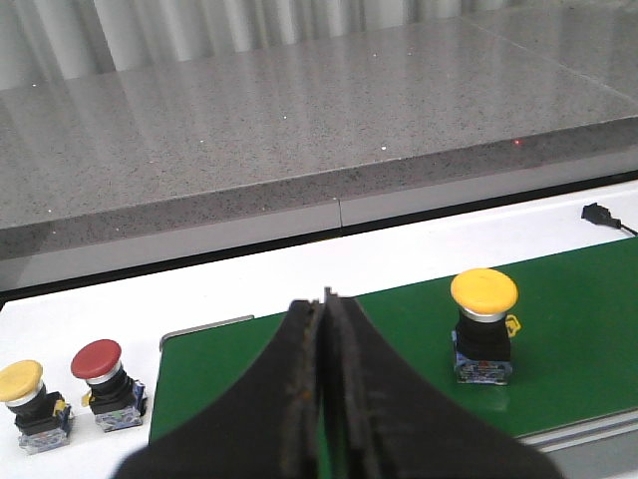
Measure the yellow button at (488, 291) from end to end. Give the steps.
True size: about 3.8 cm
Endpoints: (451, 291), (516, 291)
Size in the image = 516 - 451 = 65 px
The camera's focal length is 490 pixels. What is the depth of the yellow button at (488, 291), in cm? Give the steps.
Distance = focal length * true size / size in the image = 490 * 3.8 / 65 = 28.6 cm
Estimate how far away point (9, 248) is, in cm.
55.7
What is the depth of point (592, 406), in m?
0.305
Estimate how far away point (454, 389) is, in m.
0.329
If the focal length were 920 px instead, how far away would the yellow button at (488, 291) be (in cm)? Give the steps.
Distance = focal length * true size / size in the image = 920 * 3.8 / 65 = 53.8 cm
